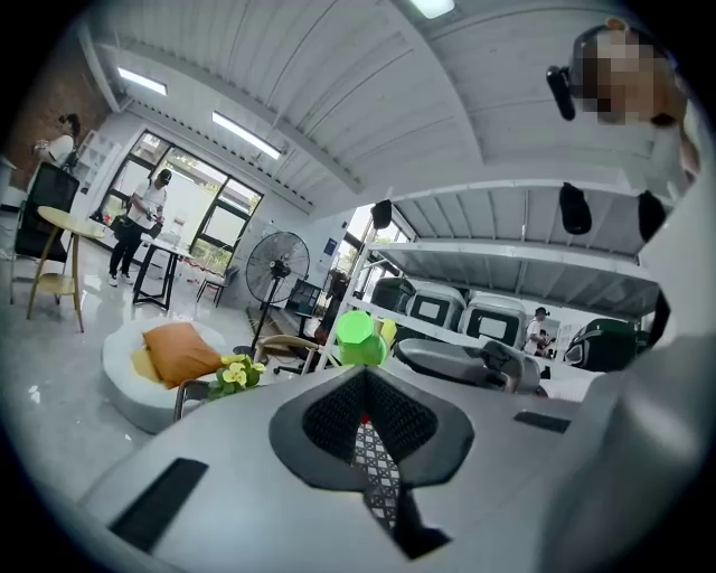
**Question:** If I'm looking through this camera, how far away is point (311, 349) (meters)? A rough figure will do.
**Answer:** 1.0 m

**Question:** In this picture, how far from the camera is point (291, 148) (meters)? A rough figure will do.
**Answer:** 2.2 m

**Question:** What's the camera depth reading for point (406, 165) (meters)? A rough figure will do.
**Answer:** 2.0 m

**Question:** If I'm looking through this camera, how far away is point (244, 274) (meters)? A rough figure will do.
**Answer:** 2.9 m

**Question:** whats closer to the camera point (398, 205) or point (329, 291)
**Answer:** Point (398, 205)

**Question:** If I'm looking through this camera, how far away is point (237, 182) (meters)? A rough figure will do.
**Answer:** 3.0 m

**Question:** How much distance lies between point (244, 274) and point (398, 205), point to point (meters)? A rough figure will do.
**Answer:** 3.1 m

